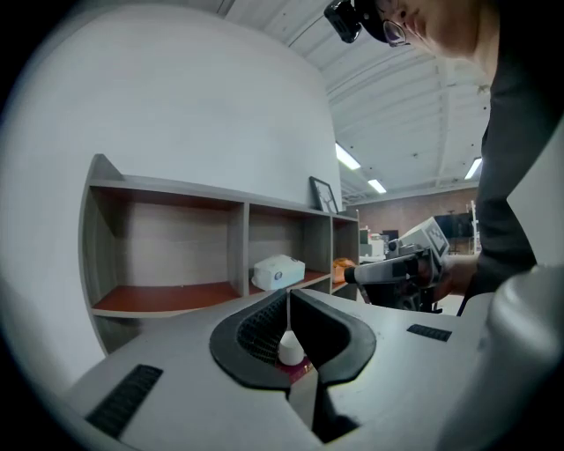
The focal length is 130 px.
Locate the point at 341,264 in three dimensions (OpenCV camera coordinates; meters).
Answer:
(0.241, 0.170, 0.537)

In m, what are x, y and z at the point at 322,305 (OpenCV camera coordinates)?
(0.025, 0.054, 0.080)

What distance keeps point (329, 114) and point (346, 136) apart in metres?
1.48

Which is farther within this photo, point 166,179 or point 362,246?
point 362,246

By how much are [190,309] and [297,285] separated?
0.26 meters

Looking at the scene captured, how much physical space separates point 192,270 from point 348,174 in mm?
3908

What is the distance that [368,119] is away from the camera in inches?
57.87

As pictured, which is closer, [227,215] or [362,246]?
[227,215]

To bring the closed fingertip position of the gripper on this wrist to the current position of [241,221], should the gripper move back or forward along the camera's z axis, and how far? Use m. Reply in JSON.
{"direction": "forward", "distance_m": 0.165}

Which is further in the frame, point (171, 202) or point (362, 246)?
point (362, 246)

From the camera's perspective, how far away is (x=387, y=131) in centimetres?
161.1

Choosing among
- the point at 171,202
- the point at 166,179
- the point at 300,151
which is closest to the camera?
the point at 171,202

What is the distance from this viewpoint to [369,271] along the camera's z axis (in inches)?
6.01

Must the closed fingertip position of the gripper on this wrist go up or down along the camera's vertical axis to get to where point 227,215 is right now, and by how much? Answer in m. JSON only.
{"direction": "up", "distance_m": 0.082}

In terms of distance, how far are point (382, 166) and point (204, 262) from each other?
3.88 metres

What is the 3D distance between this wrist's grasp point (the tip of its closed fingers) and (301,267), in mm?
267

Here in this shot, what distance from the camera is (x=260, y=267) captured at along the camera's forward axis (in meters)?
0.32

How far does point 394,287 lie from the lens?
0.15 m

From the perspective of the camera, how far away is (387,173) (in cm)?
296.1

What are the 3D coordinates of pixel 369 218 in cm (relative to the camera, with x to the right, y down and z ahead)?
(308.8, -23.4, 442.5)

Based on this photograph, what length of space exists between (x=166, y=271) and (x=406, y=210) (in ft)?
18.04

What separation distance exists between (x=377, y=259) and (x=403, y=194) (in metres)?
3.31

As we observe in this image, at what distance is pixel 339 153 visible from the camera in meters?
1.83

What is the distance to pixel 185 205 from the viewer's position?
0.28 metres

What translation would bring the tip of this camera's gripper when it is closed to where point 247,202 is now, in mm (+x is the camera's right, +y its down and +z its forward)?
(-87, -101, 158)

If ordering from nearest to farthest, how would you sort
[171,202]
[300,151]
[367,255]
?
1. [171,202]
2. [300,151]
3. [367,255]

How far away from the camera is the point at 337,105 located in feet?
4.40
